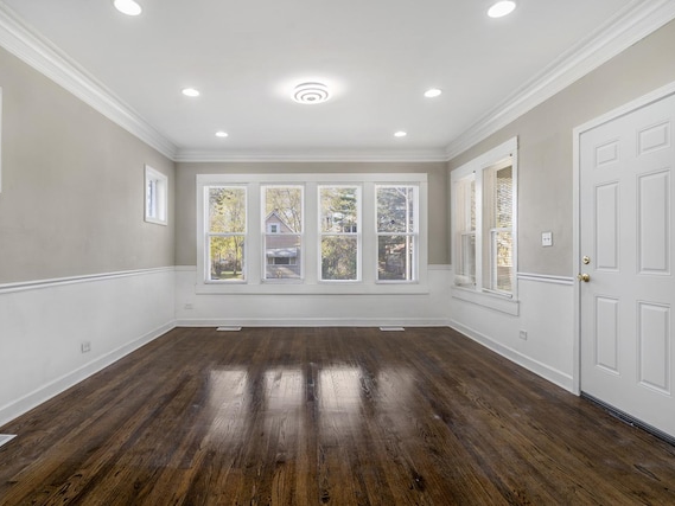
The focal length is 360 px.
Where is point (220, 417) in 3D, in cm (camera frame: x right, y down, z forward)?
(-84, 118, 259)

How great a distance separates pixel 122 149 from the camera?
4.13 m

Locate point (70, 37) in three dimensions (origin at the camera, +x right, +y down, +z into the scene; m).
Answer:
(-1.99, -1.61, 2.67)

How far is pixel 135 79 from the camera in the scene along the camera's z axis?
335cm

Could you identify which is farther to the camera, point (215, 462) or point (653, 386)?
point (653, 386)

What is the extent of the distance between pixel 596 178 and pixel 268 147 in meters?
4.16

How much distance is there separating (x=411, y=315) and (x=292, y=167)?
9.90 feet

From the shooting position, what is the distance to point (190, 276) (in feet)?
18.8

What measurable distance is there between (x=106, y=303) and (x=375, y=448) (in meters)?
3.14

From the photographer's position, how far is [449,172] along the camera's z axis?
5836 mm

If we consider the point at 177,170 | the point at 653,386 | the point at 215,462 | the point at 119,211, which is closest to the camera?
the point at 215,462

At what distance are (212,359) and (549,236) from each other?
3.65m

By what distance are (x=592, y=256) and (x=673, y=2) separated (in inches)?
66.8

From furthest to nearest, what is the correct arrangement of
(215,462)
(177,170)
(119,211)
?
(177,170) > (119,211) > (215,462)

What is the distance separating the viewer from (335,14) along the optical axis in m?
2.46

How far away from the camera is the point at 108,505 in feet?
5.52

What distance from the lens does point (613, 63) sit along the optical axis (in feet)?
9.02

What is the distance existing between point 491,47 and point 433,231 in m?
3.27

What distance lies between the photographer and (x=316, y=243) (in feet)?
19.0

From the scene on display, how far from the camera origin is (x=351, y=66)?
317 centimetres

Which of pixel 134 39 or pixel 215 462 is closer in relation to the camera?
pixel 215 462

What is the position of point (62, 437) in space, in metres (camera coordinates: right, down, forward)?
(-1.76, 1.19, 2.29)

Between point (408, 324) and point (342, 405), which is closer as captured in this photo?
point (342, 405)
